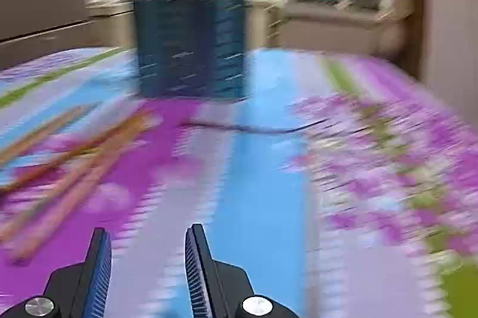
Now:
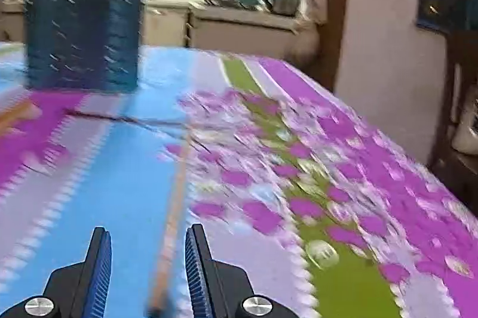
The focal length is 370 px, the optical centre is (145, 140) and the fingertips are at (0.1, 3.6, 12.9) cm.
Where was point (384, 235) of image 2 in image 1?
out of view
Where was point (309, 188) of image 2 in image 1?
[428, 198]
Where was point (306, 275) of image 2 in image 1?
[429, 285]
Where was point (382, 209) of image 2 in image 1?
out of view
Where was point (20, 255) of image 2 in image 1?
[174, 273]
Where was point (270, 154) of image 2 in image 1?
[390, 162]
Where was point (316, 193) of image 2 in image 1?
[434, 202]
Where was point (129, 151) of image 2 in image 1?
[256, 162]
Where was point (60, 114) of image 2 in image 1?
[177, 124]
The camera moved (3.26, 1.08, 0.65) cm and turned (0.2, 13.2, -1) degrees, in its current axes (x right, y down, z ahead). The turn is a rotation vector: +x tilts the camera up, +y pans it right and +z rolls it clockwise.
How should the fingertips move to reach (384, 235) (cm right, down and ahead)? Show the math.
In image 1: out of view, so can't triangulate
Depth ≈ 17.9 cm
Right of the camera ≈ 14.1 cm
Down from the camera ≈ 5.6 cm
Offset = (right, down, depth) - fingertips = (14.1, 5.6, 17.9) - (0.1, 3.6, 12.9) = (14.0, 2.0, 5.0) cm
Would closing now pinch that exact spot? no
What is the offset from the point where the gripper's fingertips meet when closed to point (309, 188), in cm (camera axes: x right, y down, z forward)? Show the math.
In image 1: (428, 198)
Lens distortion: too large to triangulate
Depth ≈ 23.0 cm
Right of the camera ≈ 11.0 cm
Down from the camera ≈ 3.3 cm
Offset = (right, down, depth) - fingertips = (11.0, 3.3, 23.0) - (0.1, 3.6, 12.9) = (10.9, -0.3, 10.1) cm
Would closing now pinch that exact spot? no
